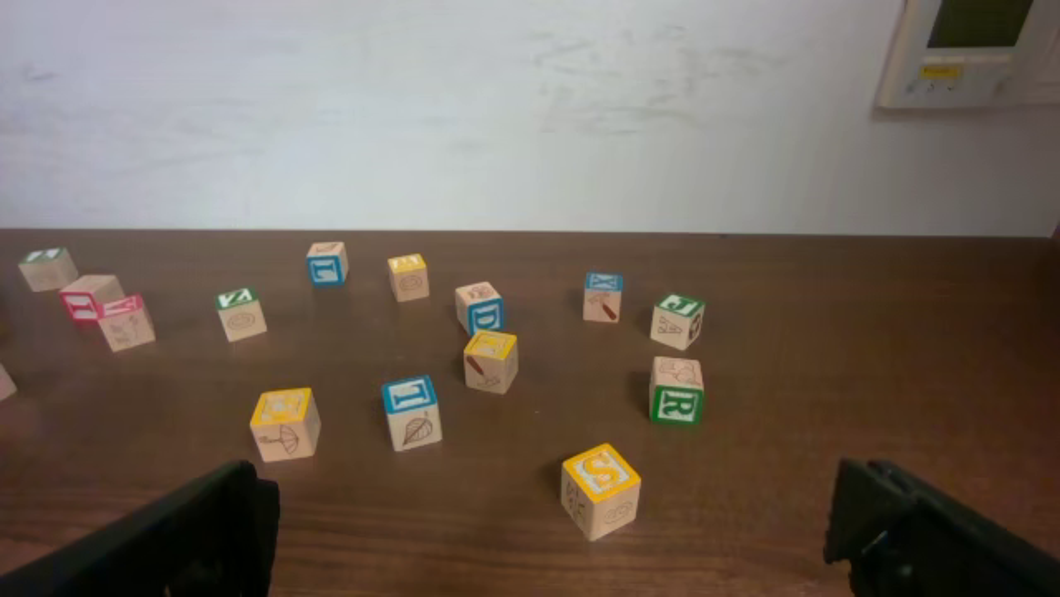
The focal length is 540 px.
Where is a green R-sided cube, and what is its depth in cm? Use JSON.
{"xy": [674, 397], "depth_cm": 33.6}
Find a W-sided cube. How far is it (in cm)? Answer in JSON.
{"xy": [409, 400], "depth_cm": 32.0}
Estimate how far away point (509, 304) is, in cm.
47.9
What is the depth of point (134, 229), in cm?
64.3
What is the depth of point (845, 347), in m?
0.419
